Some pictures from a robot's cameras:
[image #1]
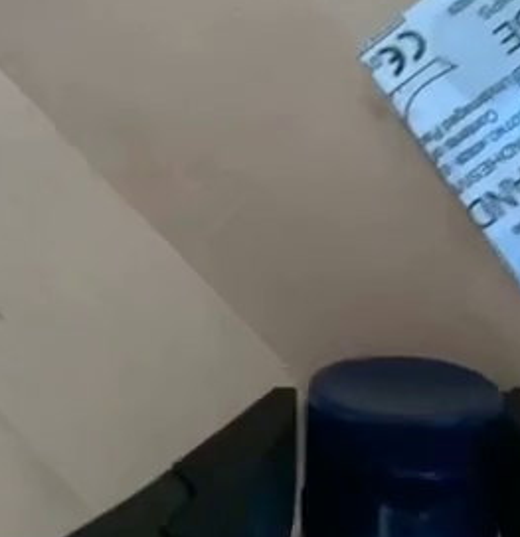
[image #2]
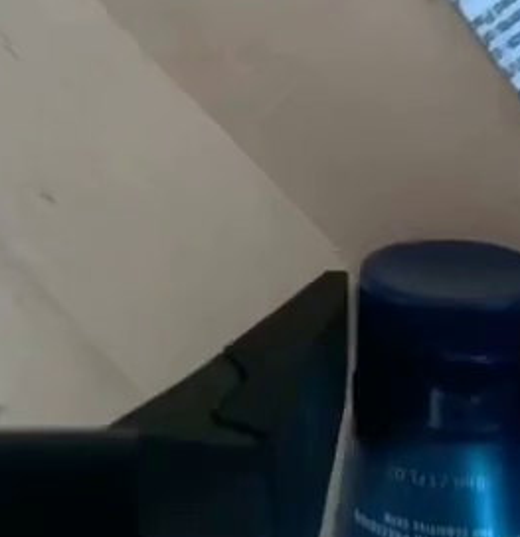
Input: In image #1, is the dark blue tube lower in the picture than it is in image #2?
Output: yes
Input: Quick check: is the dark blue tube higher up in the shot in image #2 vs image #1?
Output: yes
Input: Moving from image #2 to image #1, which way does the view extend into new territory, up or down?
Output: up
